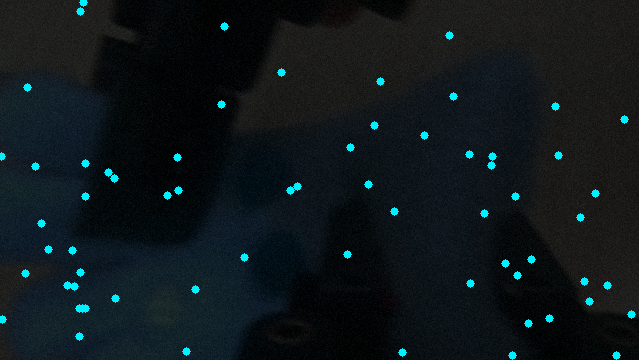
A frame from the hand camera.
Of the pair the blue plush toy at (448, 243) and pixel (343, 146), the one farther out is pixel (343, 146).
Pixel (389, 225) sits 9.0 cm from the camera.
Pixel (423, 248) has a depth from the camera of 8.2 cm.
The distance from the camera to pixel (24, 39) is 41.9 cm.
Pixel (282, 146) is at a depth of 11.8 cm.
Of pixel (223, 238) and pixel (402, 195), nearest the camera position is pixel (402, 195).
